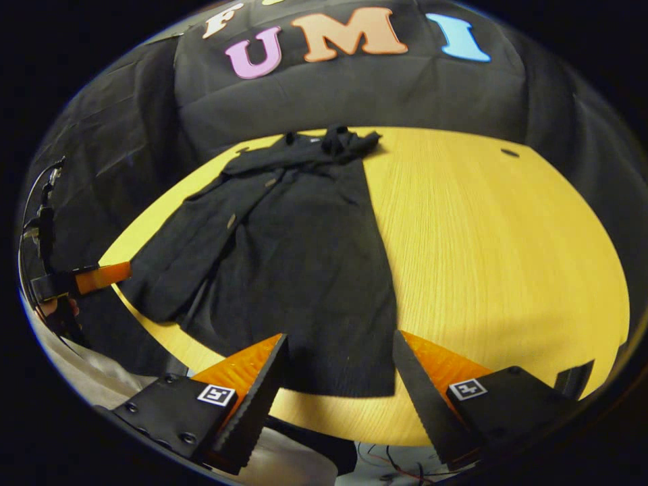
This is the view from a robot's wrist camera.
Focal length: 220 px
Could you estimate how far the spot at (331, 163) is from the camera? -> 38.9 cm
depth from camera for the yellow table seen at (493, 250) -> 20.3 cm
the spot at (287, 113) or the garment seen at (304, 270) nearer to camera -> The garment seen at (304, 270)
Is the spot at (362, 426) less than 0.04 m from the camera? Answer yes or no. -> No
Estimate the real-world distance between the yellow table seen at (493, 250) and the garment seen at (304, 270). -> 21.7 cm
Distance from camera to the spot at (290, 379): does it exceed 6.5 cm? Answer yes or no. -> Yes
